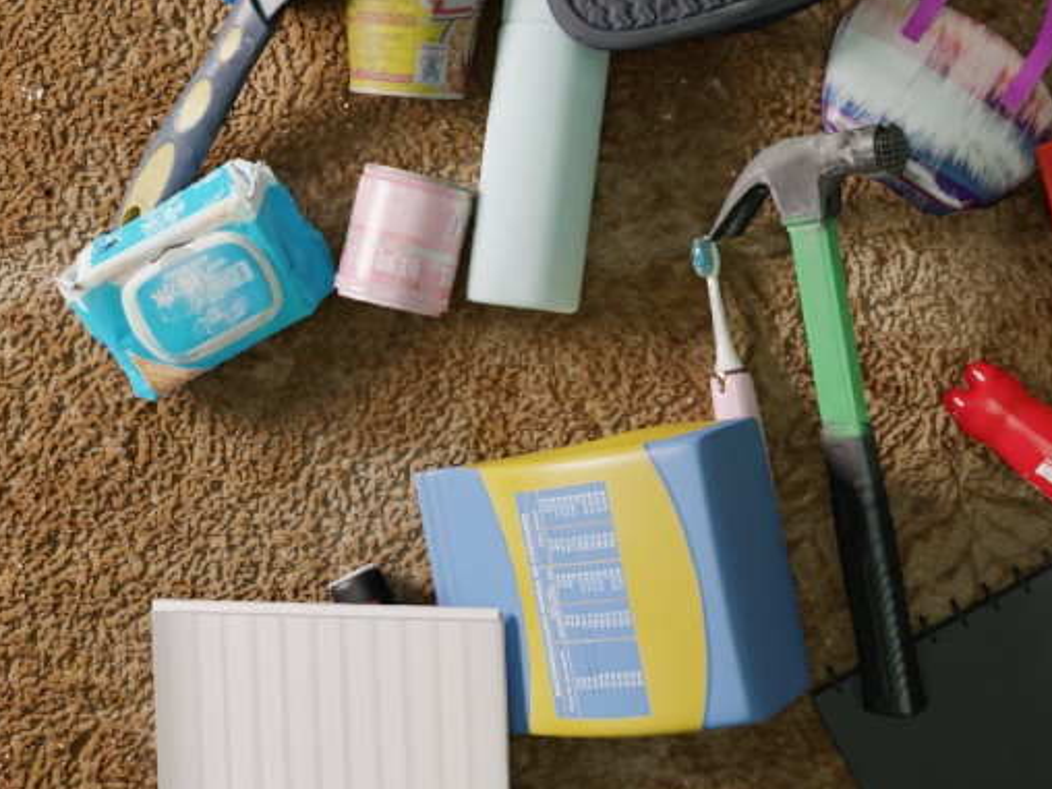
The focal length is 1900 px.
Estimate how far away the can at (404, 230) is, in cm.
108.9
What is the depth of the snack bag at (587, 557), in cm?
105.4
